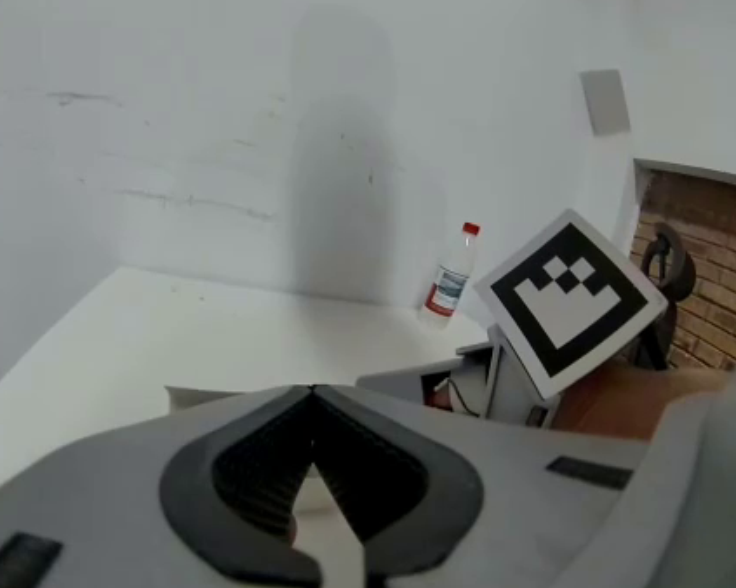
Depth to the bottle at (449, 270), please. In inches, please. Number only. 21.2
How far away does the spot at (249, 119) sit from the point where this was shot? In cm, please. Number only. 35.0
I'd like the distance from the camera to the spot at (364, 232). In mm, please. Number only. 529
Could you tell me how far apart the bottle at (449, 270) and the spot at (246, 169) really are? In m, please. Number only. 0.438
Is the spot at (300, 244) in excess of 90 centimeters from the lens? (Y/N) N
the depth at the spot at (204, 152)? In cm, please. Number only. 34.1
